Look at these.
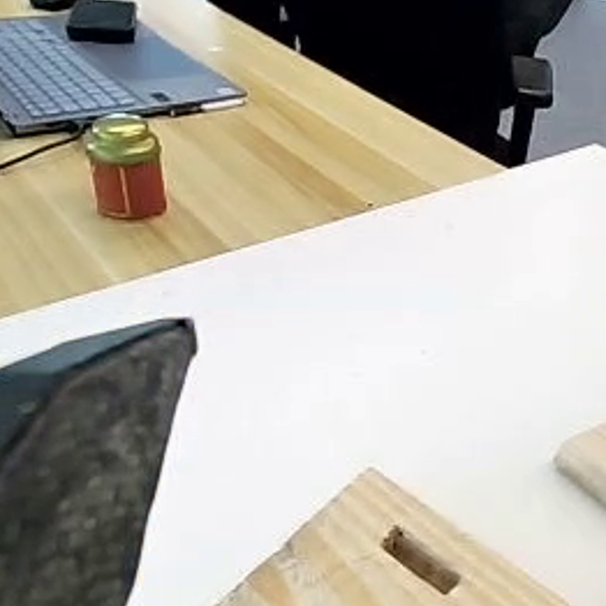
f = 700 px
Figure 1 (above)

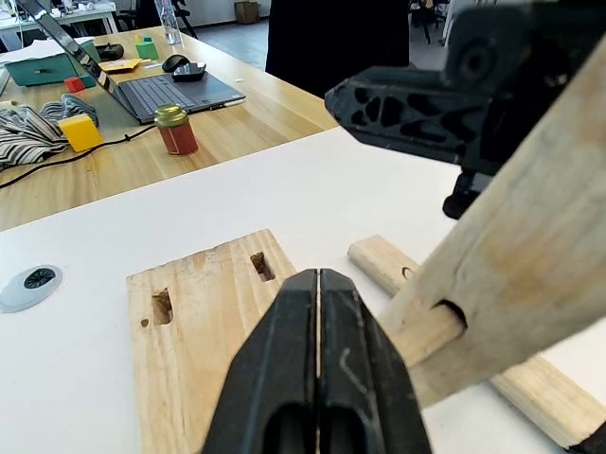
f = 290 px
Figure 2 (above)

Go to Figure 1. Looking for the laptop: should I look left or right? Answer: left
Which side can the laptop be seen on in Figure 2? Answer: left
